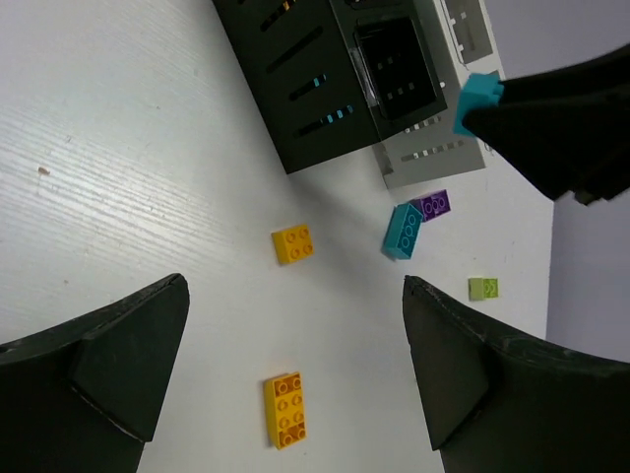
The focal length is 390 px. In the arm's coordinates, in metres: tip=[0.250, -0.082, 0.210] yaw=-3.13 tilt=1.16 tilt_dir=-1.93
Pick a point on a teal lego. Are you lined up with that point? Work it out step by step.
Teal lego: at (404, 231)
Where the gripper would land if lowered straight down: (139, 287)
Gap right in the picture ≈ 0.301 m
Gap up in the picture ≈ 0.073 m
Picture right, in the arm's axes = (cos(yaw), sin(yaw)) = (cos(-3.13), sin(-3.13)) = (-1.000, -0.012)
Picture up, in the arm's axes = (-sin(yaw), cos(yaw)) = (0.012, -1.000)
Move = gap right × picture right + gap up × picture up = 0.301 × (-1.000, -0.012) + 0.073 × (0.012, -1.000) = (-0.300, -0.077) m
New position = tip + move = (0.250, -0.082) + (-0.300, -0.077) = (-0.050, -0.159) m
Length of the move = √((-0.300)² + (-0.077)²) = 0.310 m
Lined up (within 0.02 m)? 0.310 ≥ 0.02, so no
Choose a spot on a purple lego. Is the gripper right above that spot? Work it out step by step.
Purple lego: at (434, 204)
Where the gripper would land if lowered straight down: (139, 287)
Gap right in the picture ≈ 0.365 m
Gap up in the picture ≈ 0.116 m
Picture right, in the arm's axes = (cos(yaw), sin(yaw)) = (cos(-3.13), sin(-3.13)) = (-1.000, -0.012)
Picture up, in the arm's axes = (-sin(yaw), cos(yaw)) = (0.012, -1.000)
Move = gap right × picture right + gap up × picture up = 0.365 × (-1.000, -0.012) + 0.116 × (0.012, -1.000) = (-0.364, -0.120) m
New position = tip + move = (0.250, -0.082) + (-0.364, -0.120) = (-0.114, -0.202) m
Length of the move = √((-0.364)² + (-0.120)²) = 0.383 m
Lined up (within 0.02 m)? 0.383 ≥ 0.02, so no
